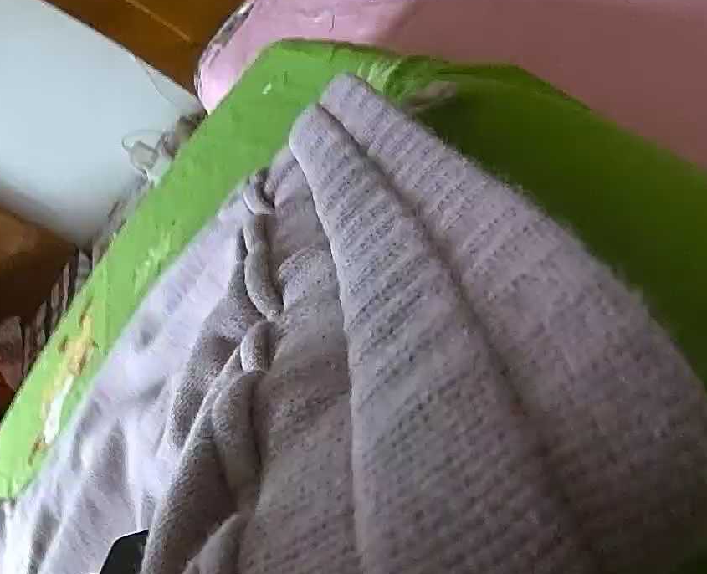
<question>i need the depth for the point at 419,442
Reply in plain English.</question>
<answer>In camera coordinates, the point at 419,442 has a depth of 6.2 cm.</answer>
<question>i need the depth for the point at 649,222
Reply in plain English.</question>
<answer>In camera coordinates, the point at 649,222 has a depth of 11.9 cm.</answer>
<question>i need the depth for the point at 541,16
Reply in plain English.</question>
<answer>In camera coordinates, the point at 541,16 has a depth of 32.9 cm.</answer>
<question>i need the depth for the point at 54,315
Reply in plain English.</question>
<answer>In camera coordinates, the point at 54,315 has a depth of 130.9 cm.</answer>
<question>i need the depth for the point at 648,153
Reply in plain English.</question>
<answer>In camera coordinates, the point at 648,153 has a depth of 13.1 cm.</answer>
